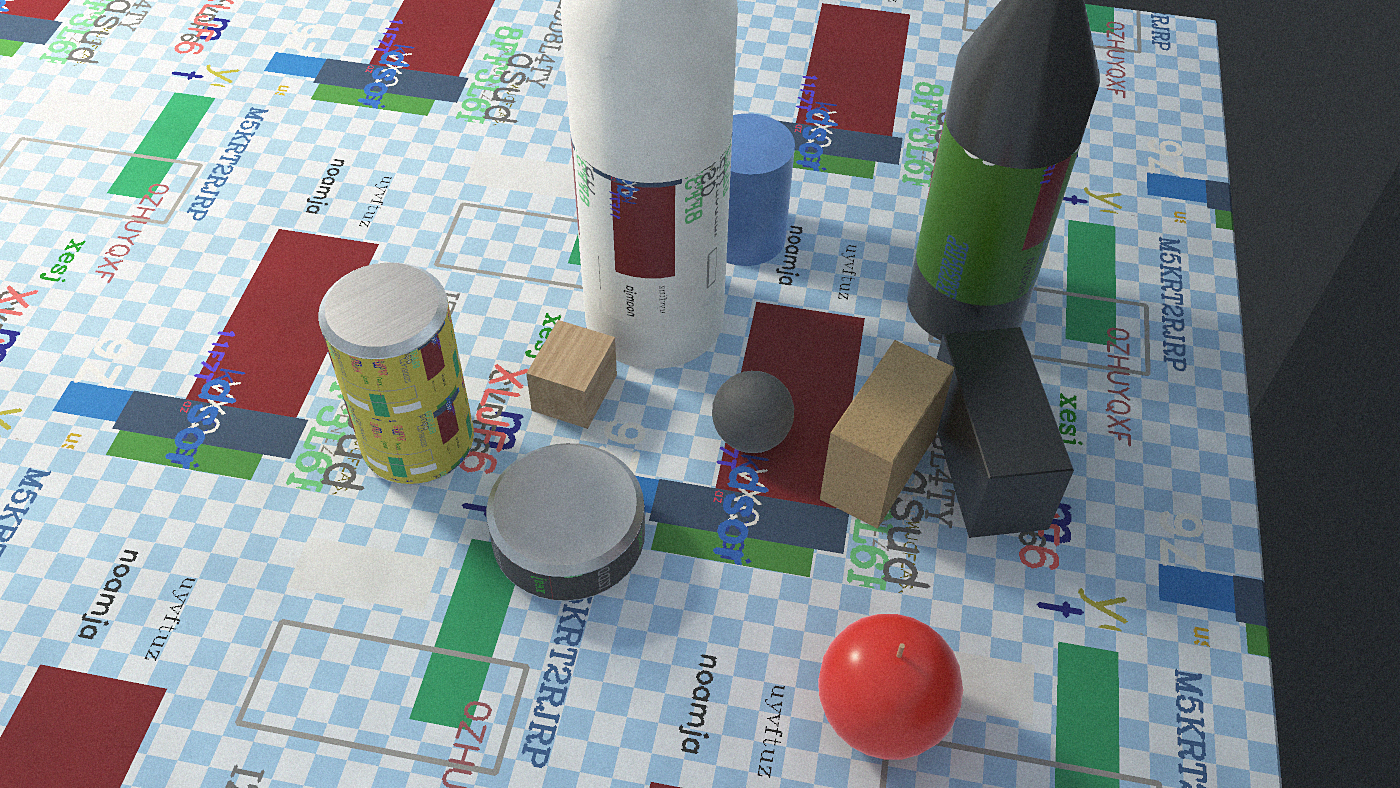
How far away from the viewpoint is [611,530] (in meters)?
0.692

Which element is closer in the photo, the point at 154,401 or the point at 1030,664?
the point at 1030,664

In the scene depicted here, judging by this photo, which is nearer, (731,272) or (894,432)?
(894,432)

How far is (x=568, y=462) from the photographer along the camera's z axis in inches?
28.29

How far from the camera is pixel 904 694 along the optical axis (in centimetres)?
61.0

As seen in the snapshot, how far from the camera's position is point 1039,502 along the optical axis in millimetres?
712

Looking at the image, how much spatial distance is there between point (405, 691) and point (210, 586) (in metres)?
0.129

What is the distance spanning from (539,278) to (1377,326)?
72.5cm

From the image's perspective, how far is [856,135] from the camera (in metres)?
0.940

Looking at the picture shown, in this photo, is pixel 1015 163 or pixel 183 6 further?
pixel 183 6

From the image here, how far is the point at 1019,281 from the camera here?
2.551 feet

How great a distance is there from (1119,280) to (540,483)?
1.345ft

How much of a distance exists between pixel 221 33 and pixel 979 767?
769mm

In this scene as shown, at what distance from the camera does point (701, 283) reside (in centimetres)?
75.9

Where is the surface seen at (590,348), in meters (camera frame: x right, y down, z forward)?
(-0.064, -0.027, 0.767)

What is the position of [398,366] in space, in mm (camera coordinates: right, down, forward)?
(-153, -14, 663)

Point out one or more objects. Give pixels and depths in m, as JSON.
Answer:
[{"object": "cylinder", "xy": [758, 189], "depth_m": 0.806}, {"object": "can", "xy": [399, 371], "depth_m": 0.666}]

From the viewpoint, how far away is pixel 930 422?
2.415 ft
